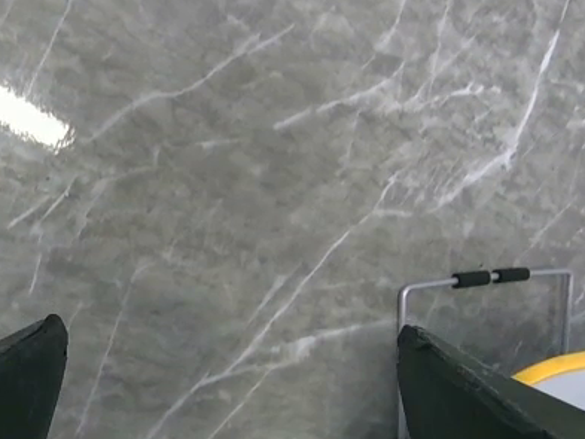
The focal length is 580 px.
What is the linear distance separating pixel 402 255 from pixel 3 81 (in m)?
0.248

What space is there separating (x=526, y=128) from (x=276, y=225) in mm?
200

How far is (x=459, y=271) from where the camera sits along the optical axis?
15.75 inches

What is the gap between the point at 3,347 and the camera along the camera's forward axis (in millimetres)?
117

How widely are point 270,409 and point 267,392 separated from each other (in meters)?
0.012

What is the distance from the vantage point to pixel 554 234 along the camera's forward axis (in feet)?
1.441

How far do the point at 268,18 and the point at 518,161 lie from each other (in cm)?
20.5

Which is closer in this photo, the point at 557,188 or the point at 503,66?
the point at 503,66

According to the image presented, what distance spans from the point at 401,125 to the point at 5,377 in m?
0.302

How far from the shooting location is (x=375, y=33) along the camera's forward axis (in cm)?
35.7

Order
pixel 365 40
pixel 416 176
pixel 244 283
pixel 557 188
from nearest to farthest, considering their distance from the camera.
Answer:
pixel 244 283 → pixel 365 40 → pixel 416 176 → pixel 557 188

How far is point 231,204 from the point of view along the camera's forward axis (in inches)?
12.69

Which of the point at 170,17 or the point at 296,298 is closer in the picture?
the point at 170,17

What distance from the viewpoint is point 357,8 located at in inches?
13.82

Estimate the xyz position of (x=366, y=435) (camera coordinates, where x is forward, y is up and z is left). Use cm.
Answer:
(37.5, -14.1, -4.9)

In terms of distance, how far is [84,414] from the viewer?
29.2 cm

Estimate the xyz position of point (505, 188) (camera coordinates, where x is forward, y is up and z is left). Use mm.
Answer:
(413, 21, -146)

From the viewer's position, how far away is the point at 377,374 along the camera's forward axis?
0.375 metres

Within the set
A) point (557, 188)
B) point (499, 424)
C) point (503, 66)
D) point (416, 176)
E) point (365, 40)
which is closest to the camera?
point (499, 424)

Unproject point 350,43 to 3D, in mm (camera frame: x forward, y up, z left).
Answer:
(350, 102, -33)

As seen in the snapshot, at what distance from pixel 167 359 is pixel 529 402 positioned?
246mm

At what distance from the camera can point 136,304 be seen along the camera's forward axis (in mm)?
301

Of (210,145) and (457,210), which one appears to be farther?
(457,210)
